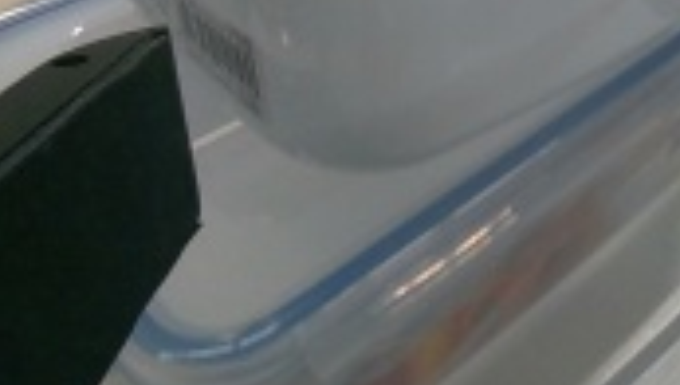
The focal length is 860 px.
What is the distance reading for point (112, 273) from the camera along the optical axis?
8.3cm

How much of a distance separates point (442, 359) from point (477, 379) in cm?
1.8

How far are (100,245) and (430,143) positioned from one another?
0.088 m

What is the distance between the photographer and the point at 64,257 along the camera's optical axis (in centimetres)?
7.6

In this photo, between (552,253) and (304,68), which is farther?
(552,253)

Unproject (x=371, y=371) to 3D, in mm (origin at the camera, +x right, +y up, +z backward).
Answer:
(7, -36, -180)

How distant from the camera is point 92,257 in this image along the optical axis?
0.080 metres

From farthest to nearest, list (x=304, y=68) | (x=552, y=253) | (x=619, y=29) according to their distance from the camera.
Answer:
(x=552, y=253), (x=619, y=29), (x=304, y=68)

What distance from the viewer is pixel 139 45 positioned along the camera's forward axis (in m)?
0.089

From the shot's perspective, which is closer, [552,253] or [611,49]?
[611,49]

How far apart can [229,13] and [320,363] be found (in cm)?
6.2

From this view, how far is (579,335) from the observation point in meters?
0.218

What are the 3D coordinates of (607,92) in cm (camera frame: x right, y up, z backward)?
(5.9, 2.2, -18.3)

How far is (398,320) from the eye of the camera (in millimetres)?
166

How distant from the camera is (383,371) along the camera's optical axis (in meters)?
0.183

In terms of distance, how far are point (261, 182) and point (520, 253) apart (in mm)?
63

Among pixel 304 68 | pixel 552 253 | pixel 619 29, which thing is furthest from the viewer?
pixel 552 253

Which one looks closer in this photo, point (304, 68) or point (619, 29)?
point (304, 68)

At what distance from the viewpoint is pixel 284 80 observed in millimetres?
150

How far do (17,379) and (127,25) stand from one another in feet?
0.505

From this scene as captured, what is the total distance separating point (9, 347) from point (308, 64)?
0.085m

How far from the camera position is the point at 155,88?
0.090 m

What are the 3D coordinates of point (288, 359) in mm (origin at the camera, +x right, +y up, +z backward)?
(-7, -27, -150)
